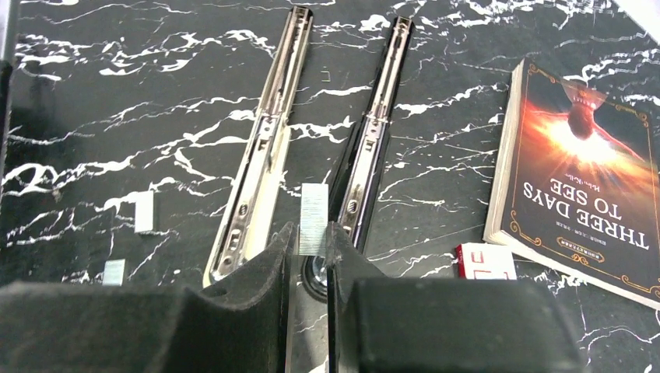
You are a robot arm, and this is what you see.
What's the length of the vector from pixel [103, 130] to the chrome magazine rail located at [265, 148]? ~14.3 cm.
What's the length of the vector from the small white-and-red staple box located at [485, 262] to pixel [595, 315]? ~9.2 cm.
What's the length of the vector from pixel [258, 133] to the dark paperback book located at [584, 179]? ~28.3 cm.
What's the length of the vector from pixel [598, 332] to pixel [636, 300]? ~4.2 cm.
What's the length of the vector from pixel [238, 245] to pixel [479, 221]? ~19.1 cm.
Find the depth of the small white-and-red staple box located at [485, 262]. ~24.8 cm.
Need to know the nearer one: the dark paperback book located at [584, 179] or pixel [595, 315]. Pixel [595, 315].
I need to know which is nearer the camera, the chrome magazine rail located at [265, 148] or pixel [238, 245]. Pixel [238, 245].
